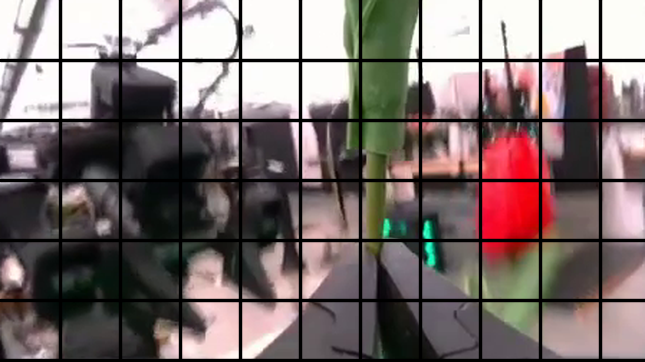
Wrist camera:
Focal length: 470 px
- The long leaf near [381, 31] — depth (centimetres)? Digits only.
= 9.2
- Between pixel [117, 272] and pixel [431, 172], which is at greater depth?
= pixel [431, 172]
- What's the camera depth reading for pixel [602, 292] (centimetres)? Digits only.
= 261.5
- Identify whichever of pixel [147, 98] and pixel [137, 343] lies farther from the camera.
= pixel [137, 343]
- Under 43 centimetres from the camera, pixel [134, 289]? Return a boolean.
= true
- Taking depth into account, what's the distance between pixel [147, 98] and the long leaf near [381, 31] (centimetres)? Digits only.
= 29.9
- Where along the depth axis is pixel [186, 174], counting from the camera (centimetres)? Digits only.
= 33.2
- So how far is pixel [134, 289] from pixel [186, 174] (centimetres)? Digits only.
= 8.6
